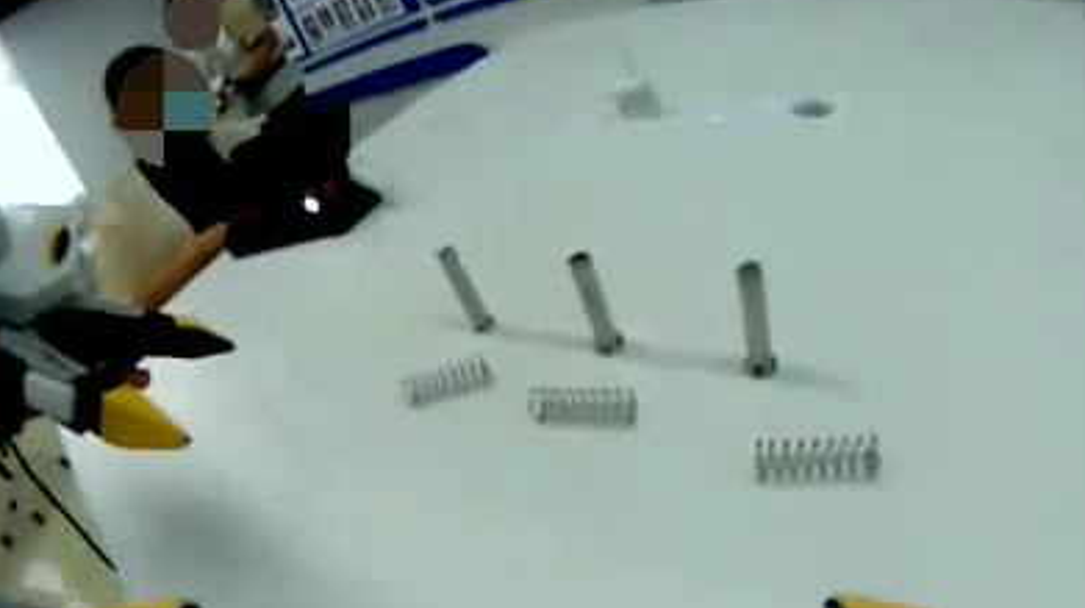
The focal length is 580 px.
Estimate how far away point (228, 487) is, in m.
0.336
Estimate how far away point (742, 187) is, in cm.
38.0
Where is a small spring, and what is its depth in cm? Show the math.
Position in the image: (611, 409)
Endpoints: (528, 406), (636, 406)
Span in pixels = 636 - 528 = 108 px
True span ~ 5.4 cm
Distance = focal length * true span / span in pixels = 580 * 5.4 / 108 = 29.0 cm
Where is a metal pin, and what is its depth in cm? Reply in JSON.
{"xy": [606, 340], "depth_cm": 30.1}
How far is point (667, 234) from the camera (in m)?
0.371
